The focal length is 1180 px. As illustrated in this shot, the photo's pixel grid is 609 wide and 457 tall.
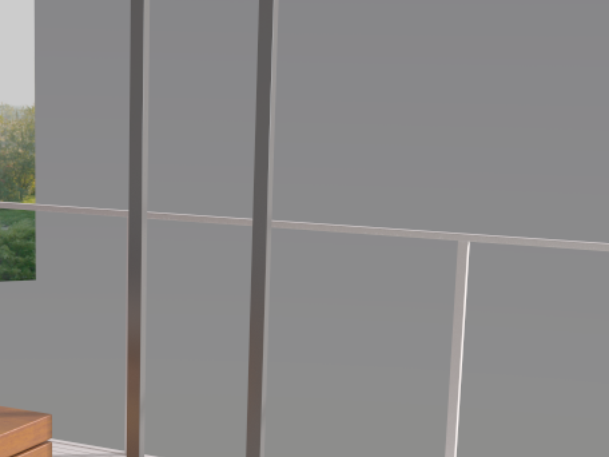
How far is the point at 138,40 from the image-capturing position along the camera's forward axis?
3.74m

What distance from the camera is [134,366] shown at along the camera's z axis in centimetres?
385

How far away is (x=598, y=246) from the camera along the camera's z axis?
4.04 m

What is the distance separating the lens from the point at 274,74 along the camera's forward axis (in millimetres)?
3647

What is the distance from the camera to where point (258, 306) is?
371cm

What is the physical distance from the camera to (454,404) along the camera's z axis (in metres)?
4.27

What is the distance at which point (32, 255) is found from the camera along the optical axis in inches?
974

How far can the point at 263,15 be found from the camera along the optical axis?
143 inches
